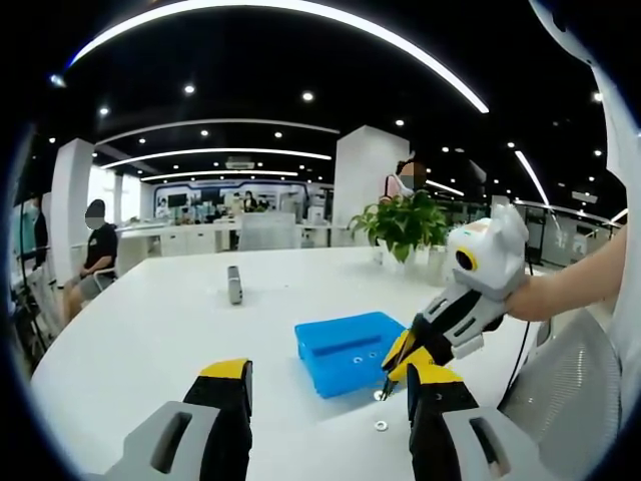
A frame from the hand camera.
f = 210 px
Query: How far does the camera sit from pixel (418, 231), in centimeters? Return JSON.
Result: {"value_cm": 70.8}
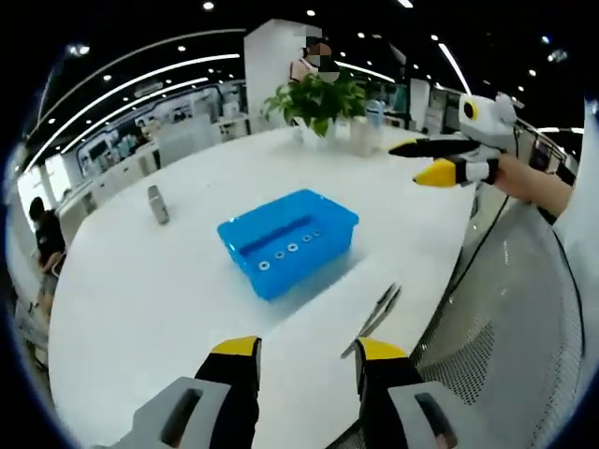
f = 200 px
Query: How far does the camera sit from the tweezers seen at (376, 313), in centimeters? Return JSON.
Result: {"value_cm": 21.5}
